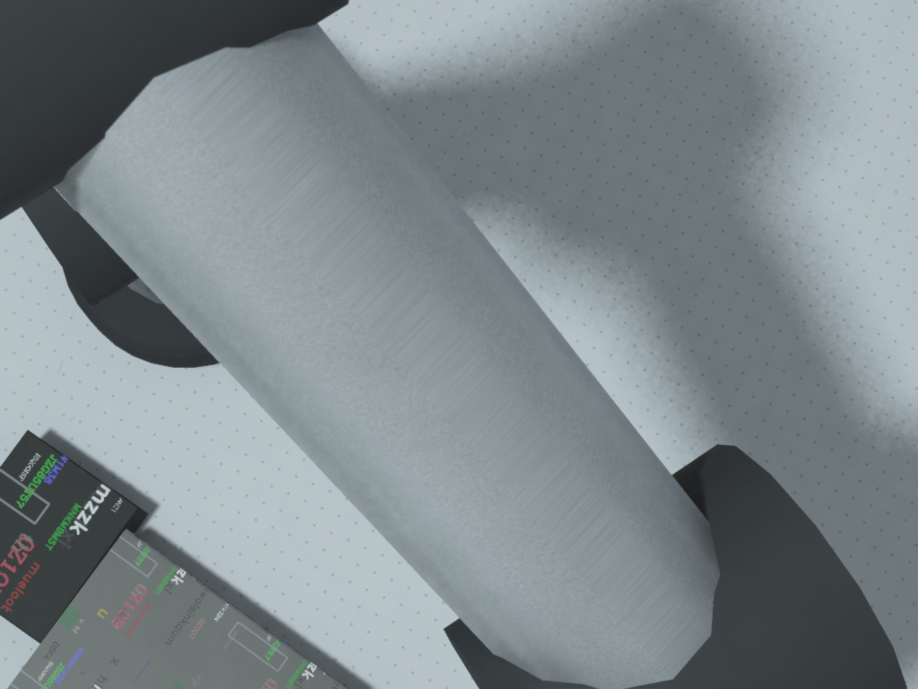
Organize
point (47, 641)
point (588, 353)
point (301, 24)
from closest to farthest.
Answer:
point (301, 24)
point (47, 641)
point (588, 353)

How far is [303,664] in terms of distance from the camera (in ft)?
2.914

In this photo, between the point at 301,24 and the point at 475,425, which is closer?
the point at 301,24

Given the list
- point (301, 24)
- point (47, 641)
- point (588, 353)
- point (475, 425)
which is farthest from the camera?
point (588, 353)

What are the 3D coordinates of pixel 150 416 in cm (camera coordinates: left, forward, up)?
(16.0, 94.5, -3.8)

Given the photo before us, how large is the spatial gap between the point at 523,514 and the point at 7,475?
506 millimetres

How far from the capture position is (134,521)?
0.917 meters

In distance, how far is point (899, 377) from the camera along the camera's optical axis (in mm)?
950

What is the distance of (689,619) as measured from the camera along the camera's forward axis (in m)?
0.503

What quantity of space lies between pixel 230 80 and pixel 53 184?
0.161ft

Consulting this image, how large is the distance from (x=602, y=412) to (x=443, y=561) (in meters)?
0.058

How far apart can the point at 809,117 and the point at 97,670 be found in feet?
1.543

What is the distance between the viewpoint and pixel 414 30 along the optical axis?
990 millimetres

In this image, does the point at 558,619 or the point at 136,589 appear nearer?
the point at 558,619

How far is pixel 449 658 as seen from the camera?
920 mm

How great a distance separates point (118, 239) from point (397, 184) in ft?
0.218

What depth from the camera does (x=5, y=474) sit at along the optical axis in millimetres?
911

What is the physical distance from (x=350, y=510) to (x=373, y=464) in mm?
483

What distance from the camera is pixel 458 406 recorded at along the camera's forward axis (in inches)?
17.66

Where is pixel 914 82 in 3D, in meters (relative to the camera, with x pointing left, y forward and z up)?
(-0.247, 0.984, 0.142)

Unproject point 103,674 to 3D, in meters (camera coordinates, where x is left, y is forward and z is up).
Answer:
(0.173, 0.887, -0.161)

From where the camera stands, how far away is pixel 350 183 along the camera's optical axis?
16.53 inches
